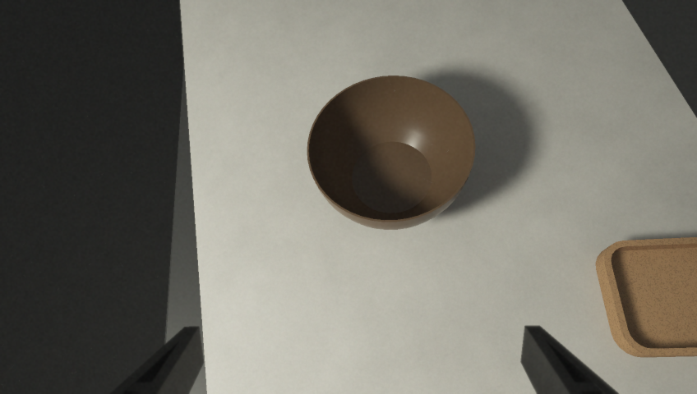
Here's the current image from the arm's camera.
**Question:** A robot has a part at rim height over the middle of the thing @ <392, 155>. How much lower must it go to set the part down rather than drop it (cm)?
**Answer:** 4.6

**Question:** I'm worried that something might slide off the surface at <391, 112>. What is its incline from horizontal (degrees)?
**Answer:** 58

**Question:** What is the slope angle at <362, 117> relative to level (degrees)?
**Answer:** 59

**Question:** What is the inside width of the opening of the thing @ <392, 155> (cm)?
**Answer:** 10.1

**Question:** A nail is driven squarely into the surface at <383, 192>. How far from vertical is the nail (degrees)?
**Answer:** 0

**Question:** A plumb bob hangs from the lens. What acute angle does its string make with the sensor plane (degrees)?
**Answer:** 66

